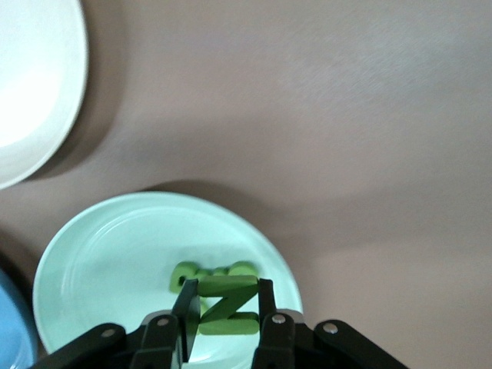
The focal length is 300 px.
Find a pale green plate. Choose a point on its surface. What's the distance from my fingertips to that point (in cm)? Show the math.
Where the fingertips would meet: pixel (228, 294), depth: about 16.4 cm
Pale green plate: pixel (104, 269), depth: about 23.9 cm
Forward = object depth - fingertip depth = 23.9 - 16.4 = 7.5 cm
Right of the fingertips: about -10.5 cm
Down from the fingertips: about 0.8 cm
Distance = sqrt(forward^2 + right^2 + down^2) = sqrt(7.5^2 + (-10.5)^2 + 0.8^2) = 12.9 cm
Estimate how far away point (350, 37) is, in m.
0.19
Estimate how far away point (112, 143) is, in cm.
21.9
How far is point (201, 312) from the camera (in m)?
0.18
